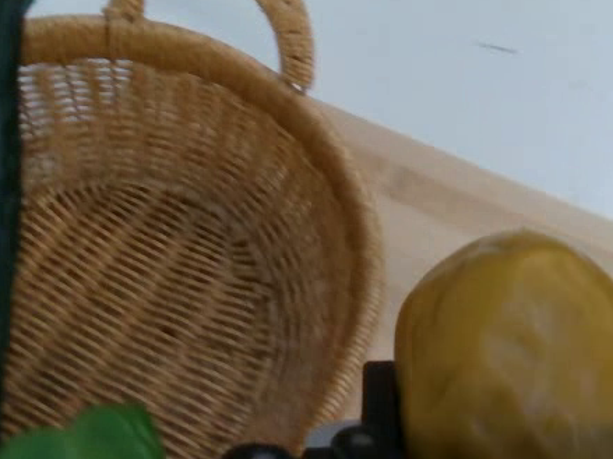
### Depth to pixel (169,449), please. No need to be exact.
~38 cm

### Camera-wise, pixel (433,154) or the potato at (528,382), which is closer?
the potato at (528,382)

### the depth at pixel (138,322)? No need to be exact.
~41 cm

